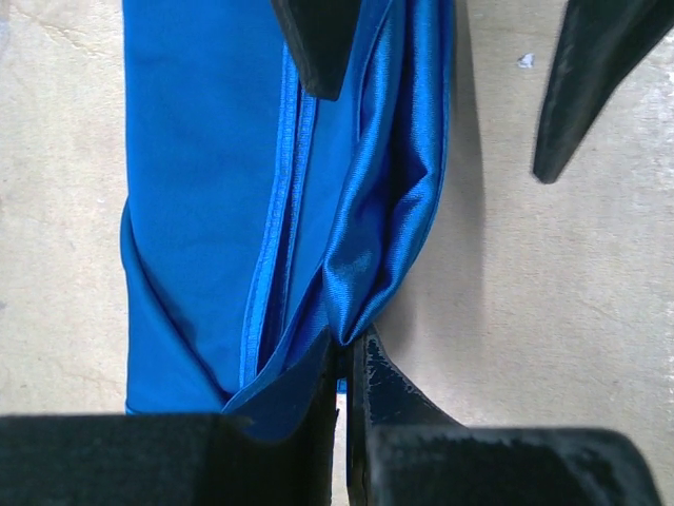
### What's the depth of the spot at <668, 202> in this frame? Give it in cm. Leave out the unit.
15

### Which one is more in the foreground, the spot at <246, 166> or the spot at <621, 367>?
spot at <621, 367>

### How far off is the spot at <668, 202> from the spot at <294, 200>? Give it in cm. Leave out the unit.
14

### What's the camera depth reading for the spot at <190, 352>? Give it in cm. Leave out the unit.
21

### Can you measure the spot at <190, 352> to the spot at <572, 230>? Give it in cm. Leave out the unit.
17

